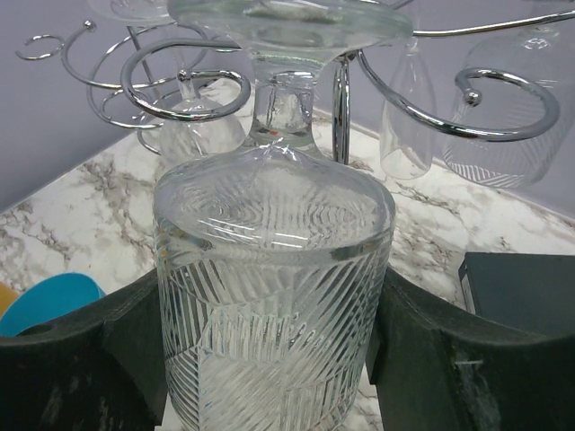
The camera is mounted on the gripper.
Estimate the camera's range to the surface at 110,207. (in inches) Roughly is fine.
Approximately 22 inches.
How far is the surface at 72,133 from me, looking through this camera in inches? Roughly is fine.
Approximately 26 inches.
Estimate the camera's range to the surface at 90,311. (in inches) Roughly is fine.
Approximately 4 inches.
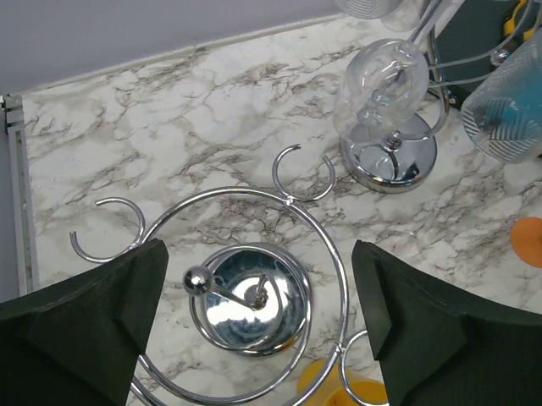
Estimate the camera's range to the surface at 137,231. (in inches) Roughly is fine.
Approximately 18 inches.
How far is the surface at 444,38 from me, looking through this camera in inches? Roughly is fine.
Approximately 21 inches.
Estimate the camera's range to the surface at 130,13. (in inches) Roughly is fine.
Approximately 20 inches.
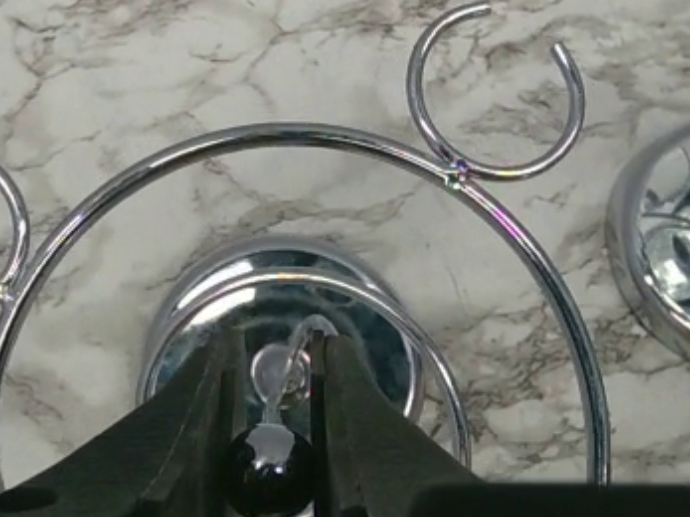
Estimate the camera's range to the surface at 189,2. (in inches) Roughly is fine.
Approximately 19 inches.
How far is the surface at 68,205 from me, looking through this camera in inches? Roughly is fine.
Approximately 17 inches.
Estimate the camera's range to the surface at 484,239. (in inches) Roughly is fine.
Approximately 18 inches.
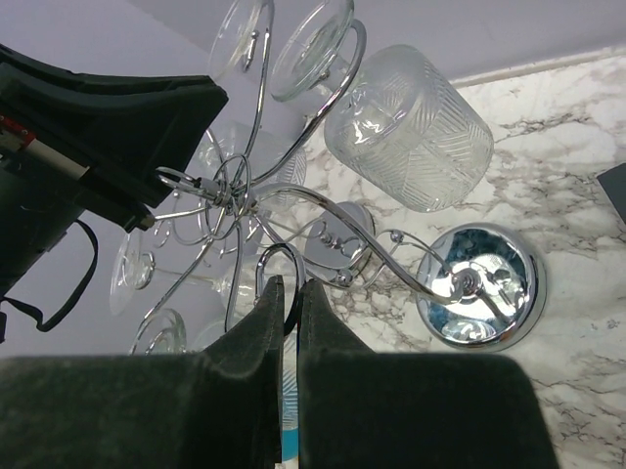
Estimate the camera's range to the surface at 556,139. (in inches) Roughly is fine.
Approximately 17 inches.
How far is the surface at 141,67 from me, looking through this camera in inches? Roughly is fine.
Approximately 28 inches.
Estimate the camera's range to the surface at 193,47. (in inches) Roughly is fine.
Approximately 30 inches.
